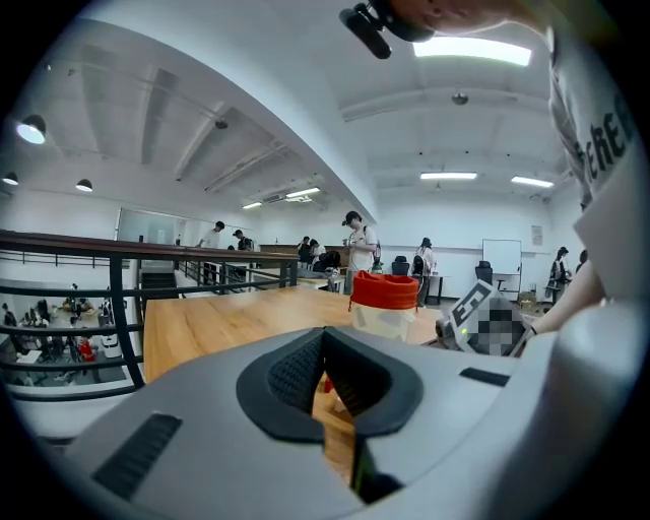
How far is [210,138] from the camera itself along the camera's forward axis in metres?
2.519

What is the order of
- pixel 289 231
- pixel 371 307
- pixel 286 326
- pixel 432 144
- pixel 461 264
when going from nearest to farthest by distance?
pixel 371 307 → pixel 286 326 → pixel 432 144 → pixel 461 264 → pixel 289 231

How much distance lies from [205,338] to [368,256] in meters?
2.108

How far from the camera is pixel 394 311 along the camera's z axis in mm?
332

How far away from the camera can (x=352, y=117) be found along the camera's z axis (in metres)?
2.057

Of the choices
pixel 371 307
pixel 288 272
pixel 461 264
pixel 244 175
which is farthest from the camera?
pixel 244 175

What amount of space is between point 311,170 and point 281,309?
4.064 m

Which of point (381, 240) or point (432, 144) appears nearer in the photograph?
point (432, 144)

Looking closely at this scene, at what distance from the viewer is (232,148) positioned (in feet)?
9.772

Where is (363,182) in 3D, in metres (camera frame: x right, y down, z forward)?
(0.857, -1.532, 3.011)

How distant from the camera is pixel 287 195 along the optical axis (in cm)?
436.9

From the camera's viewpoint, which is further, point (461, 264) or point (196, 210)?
point (196, 210)

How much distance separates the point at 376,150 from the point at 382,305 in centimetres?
378.3

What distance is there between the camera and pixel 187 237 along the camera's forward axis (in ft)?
14.497

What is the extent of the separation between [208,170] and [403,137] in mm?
5331

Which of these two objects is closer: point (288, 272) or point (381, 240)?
point (288, 272)

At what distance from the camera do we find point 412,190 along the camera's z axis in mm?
4067

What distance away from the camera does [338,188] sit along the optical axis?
93.26 inches

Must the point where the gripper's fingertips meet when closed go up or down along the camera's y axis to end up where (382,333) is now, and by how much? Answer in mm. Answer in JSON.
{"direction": "down", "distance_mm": 143}

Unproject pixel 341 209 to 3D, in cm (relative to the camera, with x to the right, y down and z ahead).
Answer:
(64.5, -151.2, 502.1)

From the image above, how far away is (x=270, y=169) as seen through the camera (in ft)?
12.621

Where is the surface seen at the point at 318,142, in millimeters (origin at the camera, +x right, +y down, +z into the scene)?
(-49, -1296, 1542)

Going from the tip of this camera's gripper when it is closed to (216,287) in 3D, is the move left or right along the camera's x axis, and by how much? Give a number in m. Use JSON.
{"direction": "left", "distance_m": 0.659}

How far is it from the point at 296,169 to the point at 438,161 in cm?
365.2

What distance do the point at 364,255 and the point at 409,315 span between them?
1.878 metres

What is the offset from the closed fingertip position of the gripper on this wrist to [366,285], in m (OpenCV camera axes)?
(0.102, 0.026, 0.263)

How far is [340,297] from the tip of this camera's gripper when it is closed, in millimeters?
880
